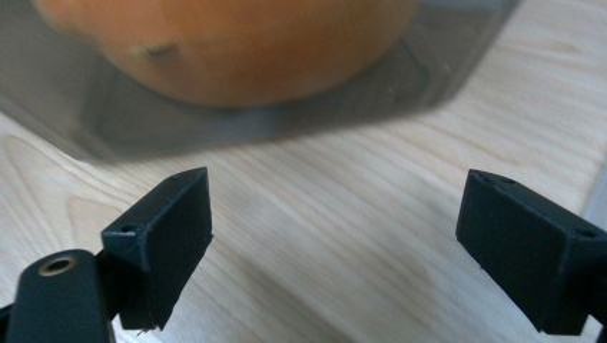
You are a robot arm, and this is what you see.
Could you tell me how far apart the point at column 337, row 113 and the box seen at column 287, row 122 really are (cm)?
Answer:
Roughly 2.5 cm
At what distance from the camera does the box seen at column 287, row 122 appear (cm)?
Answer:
Roughly 15.2 cm
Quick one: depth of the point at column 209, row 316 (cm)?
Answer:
Roughly 10.7 cm
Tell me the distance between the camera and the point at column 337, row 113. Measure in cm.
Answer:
Roughly 15.4 cm
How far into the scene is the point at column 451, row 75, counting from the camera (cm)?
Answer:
Roughly 16.5 cm
